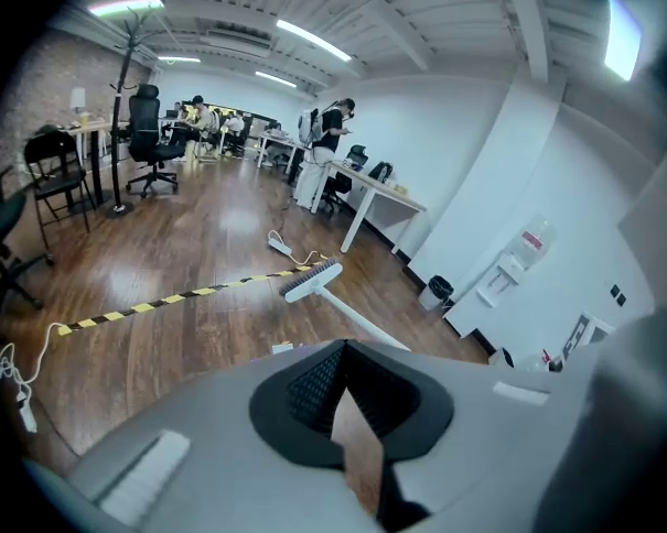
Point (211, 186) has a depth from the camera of 1.79 meters.
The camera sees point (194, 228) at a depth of 1.13 meters.
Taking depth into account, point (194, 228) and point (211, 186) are 1.10 meters apart.
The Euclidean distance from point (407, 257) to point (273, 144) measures 4.15 meters.
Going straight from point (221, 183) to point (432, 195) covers 2.88 meters.
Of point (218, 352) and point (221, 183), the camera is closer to point (218, 352).
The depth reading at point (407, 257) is 2.13 meters.
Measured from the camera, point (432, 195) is 1.77 meters away.
